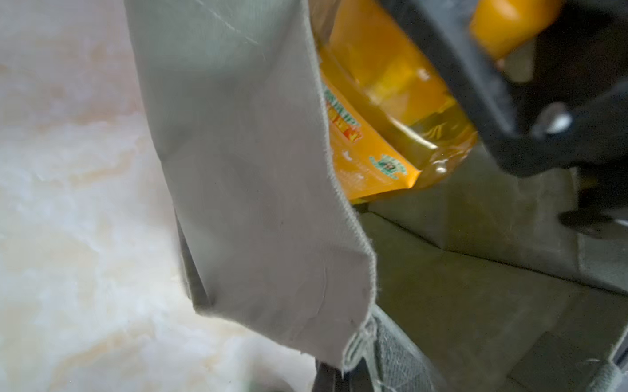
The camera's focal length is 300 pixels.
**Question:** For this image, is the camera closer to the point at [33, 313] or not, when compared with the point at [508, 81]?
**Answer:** Nope

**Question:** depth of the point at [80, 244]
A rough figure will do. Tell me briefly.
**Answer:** About 28 centimetres.

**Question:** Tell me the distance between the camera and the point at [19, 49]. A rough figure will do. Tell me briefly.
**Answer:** The camera is 29 centimetres from the point at [19, 49].

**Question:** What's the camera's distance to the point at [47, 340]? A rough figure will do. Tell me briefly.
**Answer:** That's 26 centimetres.

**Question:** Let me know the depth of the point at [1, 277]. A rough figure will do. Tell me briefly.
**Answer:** The point at [1, 277] sits about 26 centimetres away.

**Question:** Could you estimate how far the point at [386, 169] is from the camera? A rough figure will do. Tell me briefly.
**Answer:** 12 centimetres, roughly.

